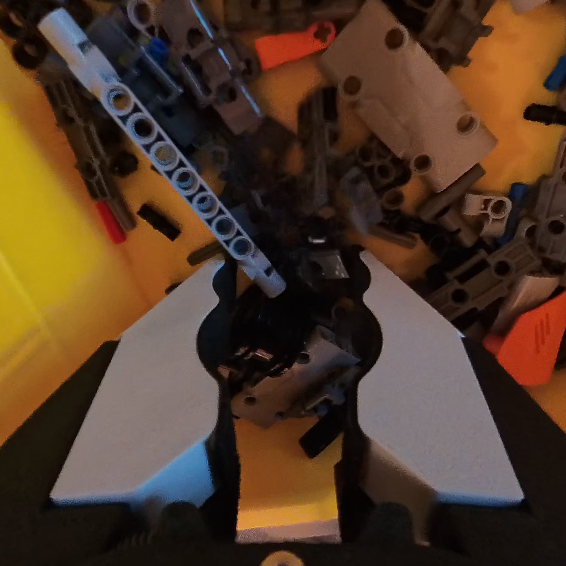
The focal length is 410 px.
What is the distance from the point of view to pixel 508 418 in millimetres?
73

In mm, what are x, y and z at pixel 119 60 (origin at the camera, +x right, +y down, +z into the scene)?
(-44, -61, 115)

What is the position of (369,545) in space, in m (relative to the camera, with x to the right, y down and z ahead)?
(0.011, 0.035, 0.053)

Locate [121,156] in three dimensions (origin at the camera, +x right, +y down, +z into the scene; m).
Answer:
(-0.053, -0.041, 0.138)

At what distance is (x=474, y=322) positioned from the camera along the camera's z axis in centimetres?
15.2

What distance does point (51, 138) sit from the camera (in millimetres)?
134

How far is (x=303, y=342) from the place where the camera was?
145 millimetres

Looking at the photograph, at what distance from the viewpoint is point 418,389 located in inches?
3.12

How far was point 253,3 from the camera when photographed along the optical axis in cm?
11.8

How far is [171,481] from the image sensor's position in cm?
6.7

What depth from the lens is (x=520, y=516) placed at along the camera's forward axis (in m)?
0.058

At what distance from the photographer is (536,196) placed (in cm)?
13.6
